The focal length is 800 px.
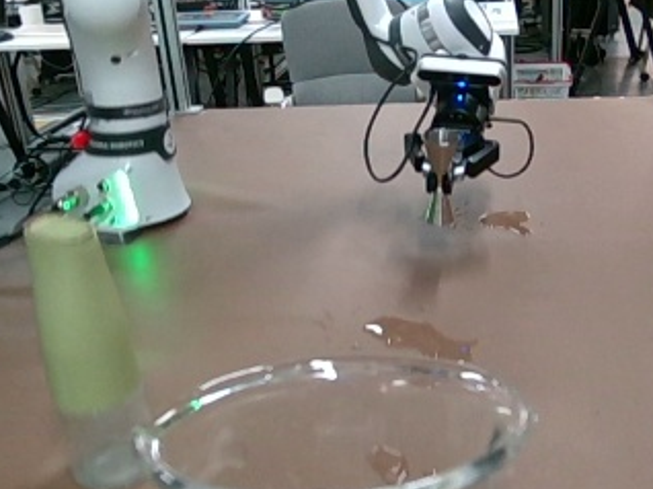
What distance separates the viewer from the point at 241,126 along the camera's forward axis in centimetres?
174.9

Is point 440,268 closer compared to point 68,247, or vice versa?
point 68,247

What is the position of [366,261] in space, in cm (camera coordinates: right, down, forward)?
(5.6, 2.3, 107.3)

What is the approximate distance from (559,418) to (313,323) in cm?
31.8

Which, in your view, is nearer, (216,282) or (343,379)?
(343,379)

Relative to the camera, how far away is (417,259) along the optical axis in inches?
41.86

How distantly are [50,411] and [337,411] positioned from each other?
29.56 inches

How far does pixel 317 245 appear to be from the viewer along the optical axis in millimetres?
1138

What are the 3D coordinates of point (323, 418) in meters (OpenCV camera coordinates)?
(0.000, 0.032, 0.148)

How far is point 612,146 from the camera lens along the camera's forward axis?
1.401 metres

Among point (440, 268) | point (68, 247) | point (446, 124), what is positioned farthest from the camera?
point (446, 124)

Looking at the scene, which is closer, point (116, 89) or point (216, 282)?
point (216, 282)

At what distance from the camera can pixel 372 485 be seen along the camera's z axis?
0.487 ft

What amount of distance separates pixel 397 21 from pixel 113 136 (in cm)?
44.2

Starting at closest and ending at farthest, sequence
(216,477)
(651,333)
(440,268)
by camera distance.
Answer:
1. (216,477)
2. (651,333)
3. (440,268)

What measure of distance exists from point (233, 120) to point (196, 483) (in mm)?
1742

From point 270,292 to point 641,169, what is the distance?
68.5cm

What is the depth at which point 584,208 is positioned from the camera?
1.168 metres

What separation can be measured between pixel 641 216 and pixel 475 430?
3.535 feet

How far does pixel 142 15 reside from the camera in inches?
43.73

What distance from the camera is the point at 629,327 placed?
33.78 inches

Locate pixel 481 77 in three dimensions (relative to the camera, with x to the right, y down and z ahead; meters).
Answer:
(0.212, -0.229, 1.063)

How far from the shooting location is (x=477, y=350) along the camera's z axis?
2.789 ft
